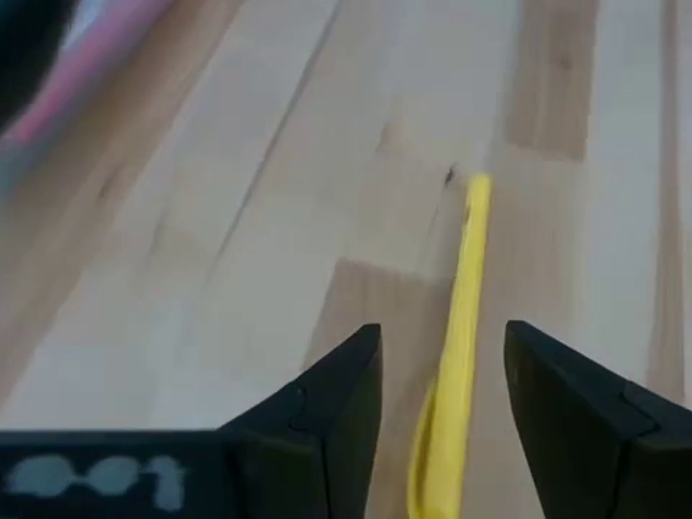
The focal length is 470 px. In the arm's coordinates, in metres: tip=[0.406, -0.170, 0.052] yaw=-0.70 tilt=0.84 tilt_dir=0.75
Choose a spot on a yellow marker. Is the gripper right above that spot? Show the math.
Yellow marker: pixel (440, 438)
Where the gripper would land: (416, 397)
Offset right in the picture: about 0.007 m
Offset up in the picture: about -0.014 m
Picture right, in the arm's axes = (cos(yaw), sin(yaw)) = (cos(-0.70), sin(-0.70)) = (0.765, -0.644)
Picture up, in the arm's axes = (-sin(yaw), cos(yaw)) = (0.644, 0.765)
Move = offset right * picture right + offset up * picture up = 0.007 * (0.765, -0.644) + (-0.014) * (0.644, 0.765) = (-0.004, -0.015) m
New position = tip + move = (0.406, -0.170) + (-0.004, -0.015) = (0.402, -0.185) m
Length of the move = sqrt((-0.004)^2 + (-0.015)^2) = 0.016 m
Lined up (within 0.02 m)? 0.016 < 0.02, so yes
